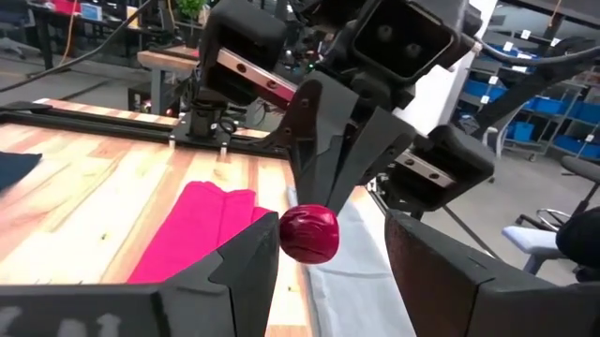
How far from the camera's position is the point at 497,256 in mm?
2211

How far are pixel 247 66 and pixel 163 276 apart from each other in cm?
26.1

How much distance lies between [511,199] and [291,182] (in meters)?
3.59

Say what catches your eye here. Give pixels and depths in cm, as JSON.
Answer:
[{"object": "red fruit", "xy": [307, 233], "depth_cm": 11.1}]

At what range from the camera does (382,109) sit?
0.17 metres

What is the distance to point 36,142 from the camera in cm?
54.2

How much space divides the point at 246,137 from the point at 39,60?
4.52 metres

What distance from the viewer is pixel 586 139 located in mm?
5047

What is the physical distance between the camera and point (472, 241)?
7.691ft

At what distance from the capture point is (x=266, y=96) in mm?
194

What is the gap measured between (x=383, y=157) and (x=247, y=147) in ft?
1.84

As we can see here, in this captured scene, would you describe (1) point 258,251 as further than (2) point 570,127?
No

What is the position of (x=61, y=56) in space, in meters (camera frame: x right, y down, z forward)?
(-2.877, -1.368, 3.573)

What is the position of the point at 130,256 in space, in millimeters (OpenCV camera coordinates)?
(-201, 100, 352)

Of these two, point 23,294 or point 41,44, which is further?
point 41,44

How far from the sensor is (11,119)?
591mm

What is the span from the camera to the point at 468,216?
272.8 cm

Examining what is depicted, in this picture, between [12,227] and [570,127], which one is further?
[570,127]
